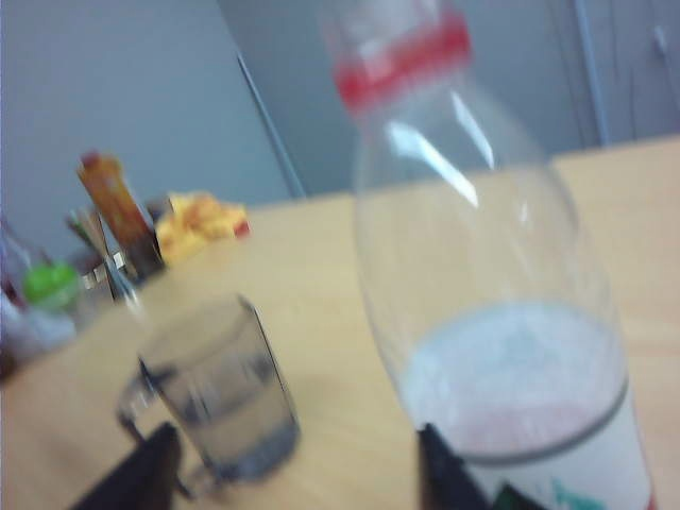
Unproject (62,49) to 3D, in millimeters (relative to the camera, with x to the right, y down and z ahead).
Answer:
(-1061, -763, 1809)

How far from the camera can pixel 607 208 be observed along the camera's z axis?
1.584 ft

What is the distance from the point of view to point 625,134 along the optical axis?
1630 millimetres

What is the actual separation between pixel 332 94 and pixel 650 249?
75.97 inches

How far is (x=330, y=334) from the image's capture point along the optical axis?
46.9 cm

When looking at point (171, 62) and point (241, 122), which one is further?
point (241, 122)

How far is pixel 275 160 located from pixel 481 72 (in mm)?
1149

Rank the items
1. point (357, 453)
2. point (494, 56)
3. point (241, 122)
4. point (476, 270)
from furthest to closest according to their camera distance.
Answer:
1. point (241, 122)
2. point (494, 56)
3. point (357, 453)
4. point (476, 270)

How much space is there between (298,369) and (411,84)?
0.363 m

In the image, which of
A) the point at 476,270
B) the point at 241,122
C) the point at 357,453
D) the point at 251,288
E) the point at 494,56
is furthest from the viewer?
the point at 241,122

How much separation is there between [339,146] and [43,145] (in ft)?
3.916

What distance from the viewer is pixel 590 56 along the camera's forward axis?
1.579m

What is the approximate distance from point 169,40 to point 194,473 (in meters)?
2.173

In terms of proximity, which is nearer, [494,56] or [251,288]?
[251,288]

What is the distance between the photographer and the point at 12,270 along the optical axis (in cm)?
82.9

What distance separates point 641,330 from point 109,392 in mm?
521

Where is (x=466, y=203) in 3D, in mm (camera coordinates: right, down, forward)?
(28, -12, 111)

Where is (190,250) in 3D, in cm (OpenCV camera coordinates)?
(-32.4, -0.7, 100.9)

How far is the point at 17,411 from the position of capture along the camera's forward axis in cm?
59.6

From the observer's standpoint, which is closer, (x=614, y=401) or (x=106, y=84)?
(x=614, y=401)

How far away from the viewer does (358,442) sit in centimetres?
32.4

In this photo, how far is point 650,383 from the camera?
0.278 metres

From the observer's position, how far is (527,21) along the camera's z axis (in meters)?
1.643
